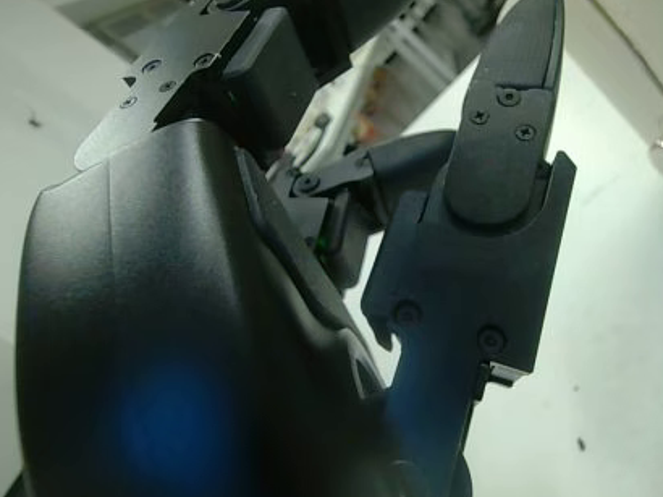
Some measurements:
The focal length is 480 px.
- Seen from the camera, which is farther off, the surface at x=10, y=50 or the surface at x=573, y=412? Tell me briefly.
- That's the surface at x=10, y=50.
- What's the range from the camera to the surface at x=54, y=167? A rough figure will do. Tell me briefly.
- That's 1.9 metres.
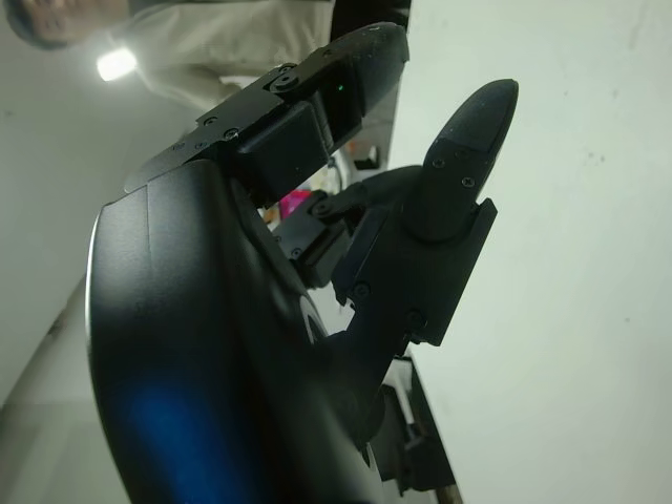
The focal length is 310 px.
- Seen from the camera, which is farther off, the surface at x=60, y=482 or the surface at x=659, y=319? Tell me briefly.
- That's the surface at x=60, y=482.
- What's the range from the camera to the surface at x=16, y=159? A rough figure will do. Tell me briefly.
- That's 2.2 metres.
